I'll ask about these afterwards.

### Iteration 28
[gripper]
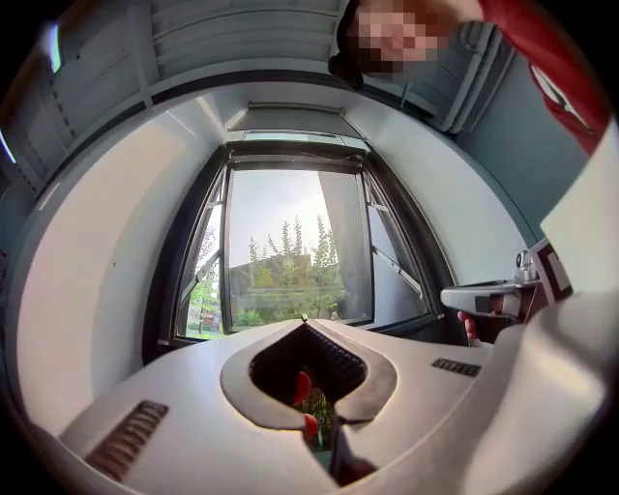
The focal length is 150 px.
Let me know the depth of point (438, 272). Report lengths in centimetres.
34.6 centimetres

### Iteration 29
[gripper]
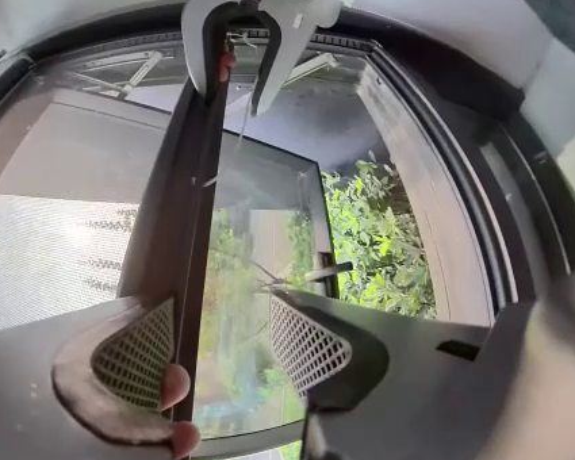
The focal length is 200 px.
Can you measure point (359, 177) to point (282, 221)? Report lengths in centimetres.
27.4 centimetres
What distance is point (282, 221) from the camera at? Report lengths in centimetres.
52.8 centimetres
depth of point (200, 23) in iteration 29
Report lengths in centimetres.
9.8 centimetres
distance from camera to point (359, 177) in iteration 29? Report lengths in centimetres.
60.7 centimetres
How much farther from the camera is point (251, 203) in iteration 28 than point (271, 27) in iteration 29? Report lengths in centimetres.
51.7 centimetres
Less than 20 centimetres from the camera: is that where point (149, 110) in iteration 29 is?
no
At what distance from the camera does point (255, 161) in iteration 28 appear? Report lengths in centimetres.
61.0 centimetres
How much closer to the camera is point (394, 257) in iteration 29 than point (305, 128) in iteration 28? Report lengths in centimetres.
12.6 centimetres
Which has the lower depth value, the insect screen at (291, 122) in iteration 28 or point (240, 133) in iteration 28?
point (240, 133) in iteration 28
